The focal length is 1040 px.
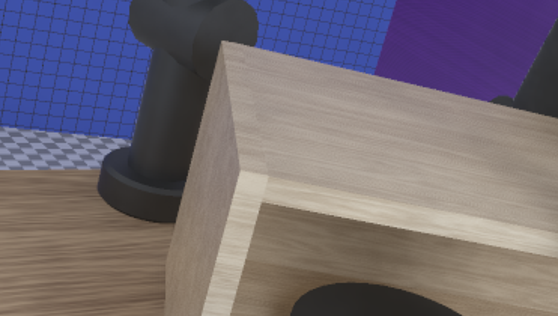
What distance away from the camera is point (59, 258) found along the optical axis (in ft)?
2.91

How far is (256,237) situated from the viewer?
0.92 metres

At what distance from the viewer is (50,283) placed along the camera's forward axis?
848mm

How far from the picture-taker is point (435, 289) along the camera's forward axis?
0.96 meters

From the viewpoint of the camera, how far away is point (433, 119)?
0.80 metres

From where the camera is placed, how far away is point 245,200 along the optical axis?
61.4 cm

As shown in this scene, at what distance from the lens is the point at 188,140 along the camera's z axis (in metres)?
0.99

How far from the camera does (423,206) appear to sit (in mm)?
627
